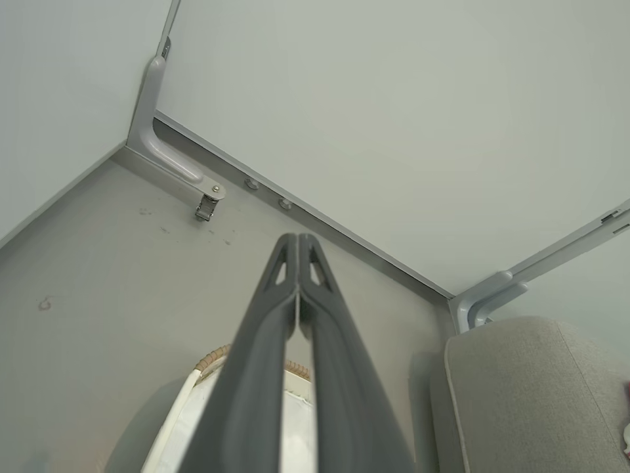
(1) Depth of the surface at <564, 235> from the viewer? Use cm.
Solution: Roughly 77.3cm.
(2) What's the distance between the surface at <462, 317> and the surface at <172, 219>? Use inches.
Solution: Roughly 31.3in.
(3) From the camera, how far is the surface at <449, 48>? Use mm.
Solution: Roughly 534mm.
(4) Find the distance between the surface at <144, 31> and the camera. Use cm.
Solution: Roughly 39.7cm.
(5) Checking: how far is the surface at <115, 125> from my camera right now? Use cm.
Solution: Roughly 47.9cm.
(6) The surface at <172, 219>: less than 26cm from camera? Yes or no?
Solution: No.
